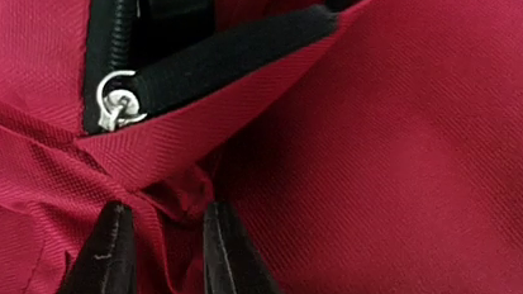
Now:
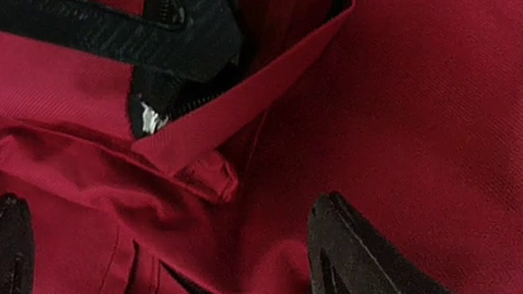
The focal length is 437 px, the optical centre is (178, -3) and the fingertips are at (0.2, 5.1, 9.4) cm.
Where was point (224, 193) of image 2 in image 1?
[191, 209]
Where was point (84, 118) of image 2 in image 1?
[12, 97]
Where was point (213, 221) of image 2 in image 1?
[171, 240]
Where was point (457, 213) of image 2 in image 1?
[473, 255]
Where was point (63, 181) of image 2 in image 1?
out of view
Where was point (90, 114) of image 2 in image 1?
[22, 94]
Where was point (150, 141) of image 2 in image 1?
[102, 141]
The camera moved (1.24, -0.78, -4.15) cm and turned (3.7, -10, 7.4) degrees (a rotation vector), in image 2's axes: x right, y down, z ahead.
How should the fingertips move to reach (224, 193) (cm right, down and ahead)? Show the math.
In image 1: (191, 209)
Lens distortion: noticeable, but triangulation still works here
Corrected for the turn = (191, 209) rotated by (-3.7, 10, -7.4) degrees = (301, 243)
Parallax in x = 301 - 224 = 77 px
Pixels from centre = 301 - 178 = 123 px
Depth = (focal length · move right - pixels from centre · move ahead) / parallax = (437 · 1.24 - 123 · (-4.15)) / 77 = (541.88 - (-510.45)) / 77 = 1052.33 / 77 = 13.7 cm
Right of the camera ≈ 1.6 cm
Down from the camera ≈ 6.6 cm
Offset = (right, down, depth) - fingertips = (1.6, 6.6, 13.7) - (0.2, 5.1, 9.4) = (1.4, 1.5, 4.3) cm
Is that point where the fingertips would close? no
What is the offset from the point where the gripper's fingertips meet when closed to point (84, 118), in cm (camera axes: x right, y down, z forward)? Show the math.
In image 1: (12, 97)
Lens distortion: too large to triangulate
Depth by eye ≈ 14.9 cm
Right of the camera ≈ -3.3 cm
Down from the camera ≈ 4.3 cm
Offset = (right, down, depth) - fingertips = (-3.3, 4.3, 14.9) - (0.2, 5.1, 9.4) = (-3.5, -0.8, 5.5) cm
Is that point where the fingertips would close? no
